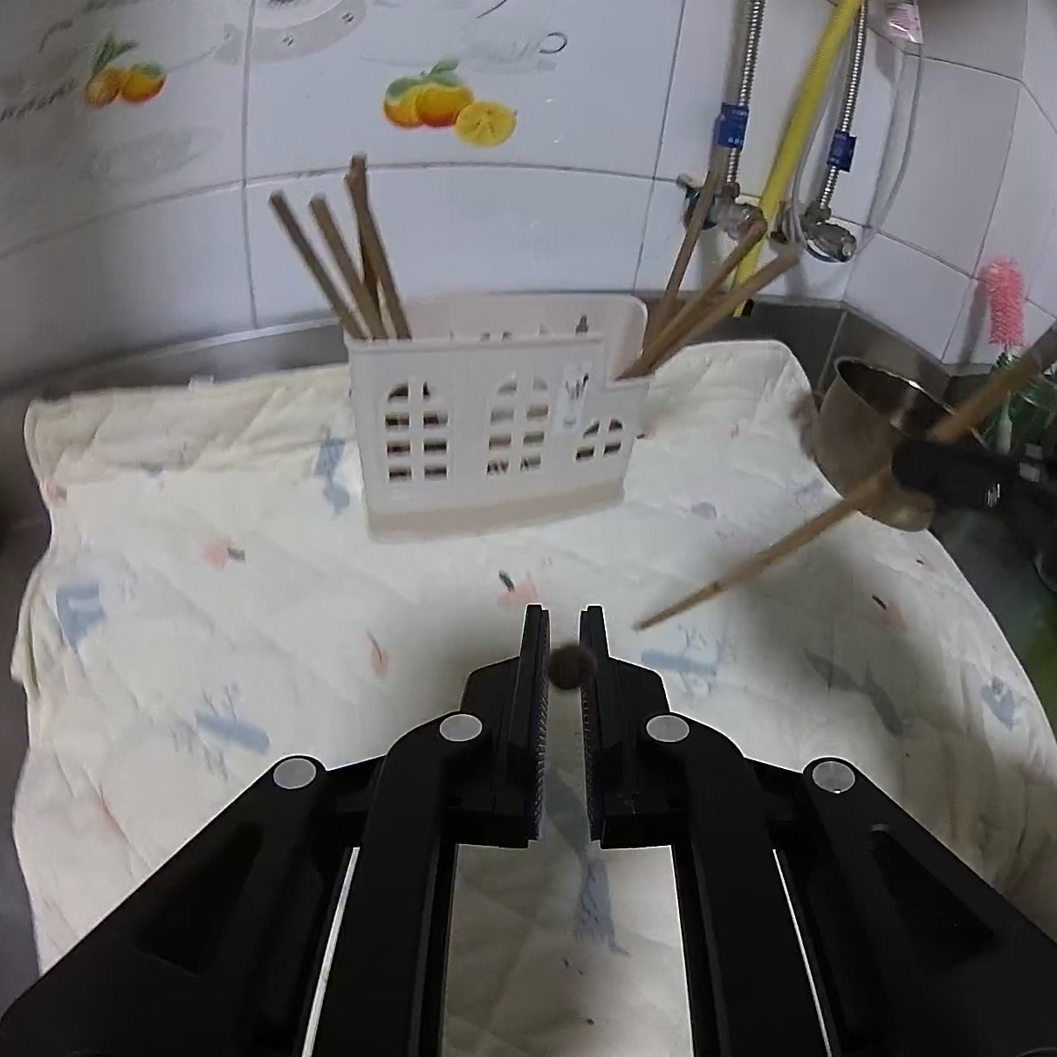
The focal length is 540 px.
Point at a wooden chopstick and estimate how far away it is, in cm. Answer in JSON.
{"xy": [281, 208], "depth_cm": 18.9}
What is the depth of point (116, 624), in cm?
24.2
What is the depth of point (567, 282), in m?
0.45
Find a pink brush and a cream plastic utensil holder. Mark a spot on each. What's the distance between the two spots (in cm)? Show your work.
Pink brush: pixel (1004, 278), depth ≈ 39.7 cm
Cream plastic utensil holder: pixel (490, 421), depth ≈ 31.5 cm
Difference in the image plane ≈ 54.3 cm
Depth difference = 39.7 - 31.5 = 8.2 cm
Straight-line distance = √(difference in the image plane² + depth difference²) = √(54.3² + 8.2²) = 54.9 cm
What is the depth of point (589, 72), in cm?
32.7
